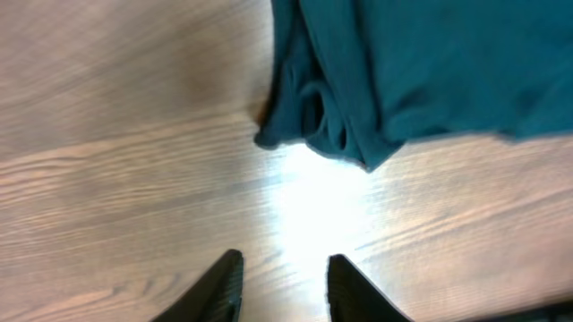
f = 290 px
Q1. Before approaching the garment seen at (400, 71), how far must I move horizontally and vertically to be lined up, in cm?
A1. right 9 centimeters; up 4 centimeters

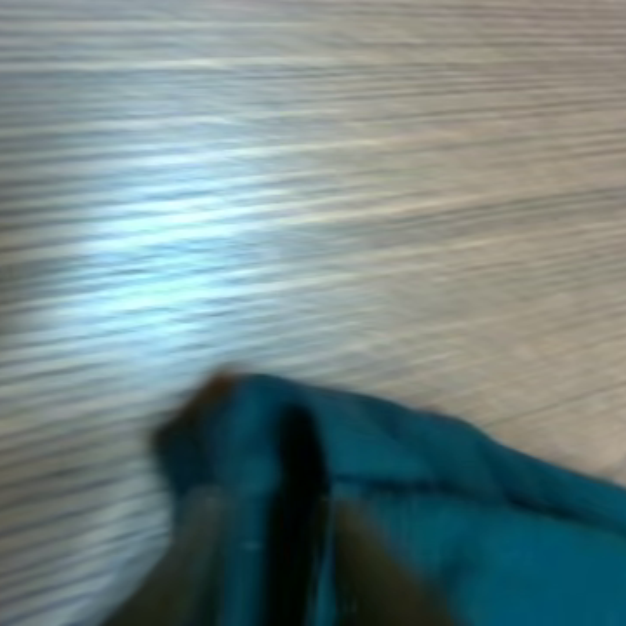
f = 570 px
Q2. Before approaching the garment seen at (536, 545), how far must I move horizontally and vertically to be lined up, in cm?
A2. right 9 centimeters; down 8 centimeters

